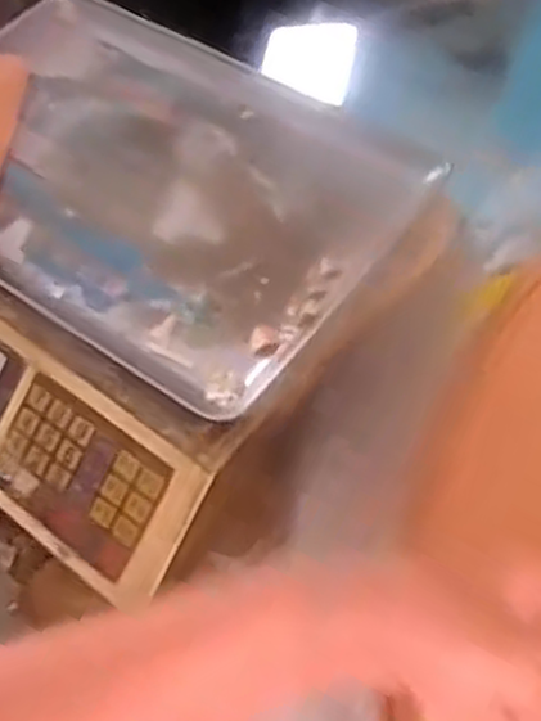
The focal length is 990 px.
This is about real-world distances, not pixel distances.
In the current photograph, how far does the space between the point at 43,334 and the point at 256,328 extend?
0.13m

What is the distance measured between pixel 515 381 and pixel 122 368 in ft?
0.73

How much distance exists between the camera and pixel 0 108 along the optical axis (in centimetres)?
65.1

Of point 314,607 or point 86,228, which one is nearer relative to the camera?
point 314,607

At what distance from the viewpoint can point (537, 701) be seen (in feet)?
1.30

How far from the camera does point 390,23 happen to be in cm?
80.1

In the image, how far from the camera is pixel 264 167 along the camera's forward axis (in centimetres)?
62.6

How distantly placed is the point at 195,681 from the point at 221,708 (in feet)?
0.05

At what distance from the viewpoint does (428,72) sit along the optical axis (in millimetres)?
819

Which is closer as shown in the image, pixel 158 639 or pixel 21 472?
pixel 158 639

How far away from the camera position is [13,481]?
0.58 metres

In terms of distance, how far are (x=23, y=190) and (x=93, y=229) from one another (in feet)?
0.19

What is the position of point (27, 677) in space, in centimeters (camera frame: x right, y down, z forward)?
(-8.7, 11.2, 35.3)

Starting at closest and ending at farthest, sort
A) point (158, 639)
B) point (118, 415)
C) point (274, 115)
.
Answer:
point (158, 639)
point (118, 415)
point (274, 115)

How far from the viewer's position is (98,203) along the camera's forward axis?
61.6cm

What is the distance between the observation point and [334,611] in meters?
0.40

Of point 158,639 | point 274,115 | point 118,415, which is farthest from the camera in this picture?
point 274,115

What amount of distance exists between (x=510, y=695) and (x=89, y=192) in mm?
382

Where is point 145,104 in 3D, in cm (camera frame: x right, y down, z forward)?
(-8.6, -17.6, 66.9)

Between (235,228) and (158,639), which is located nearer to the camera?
(158,639)

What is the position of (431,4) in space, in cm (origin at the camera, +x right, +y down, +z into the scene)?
(12.5, -28.2, 79.0)

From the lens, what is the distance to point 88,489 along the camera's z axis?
1.848 ft
